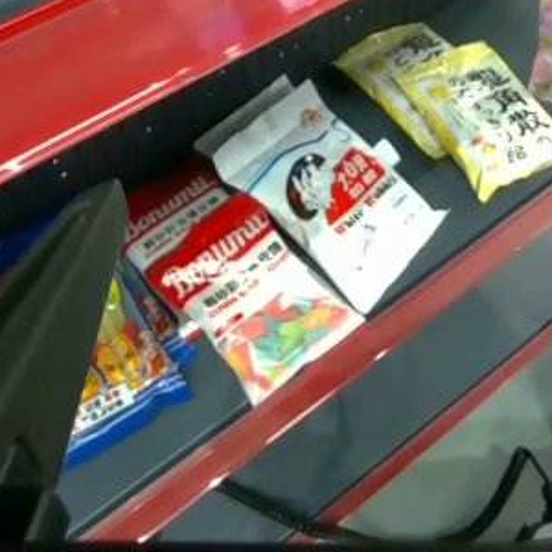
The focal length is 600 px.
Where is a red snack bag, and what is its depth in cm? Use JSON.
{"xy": [234, 276], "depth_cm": 55.2}
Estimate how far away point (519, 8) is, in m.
0.78
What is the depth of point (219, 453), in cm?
52.0
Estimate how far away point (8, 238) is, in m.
0.61
